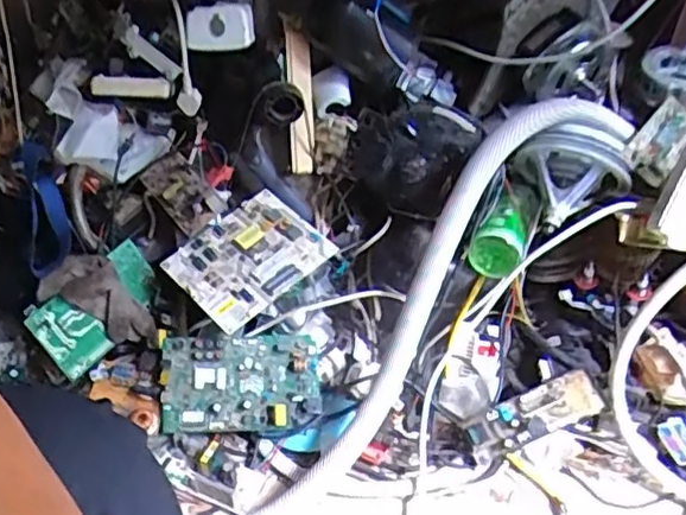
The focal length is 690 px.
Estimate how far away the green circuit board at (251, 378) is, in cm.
92.8
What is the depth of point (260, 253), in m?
0.93
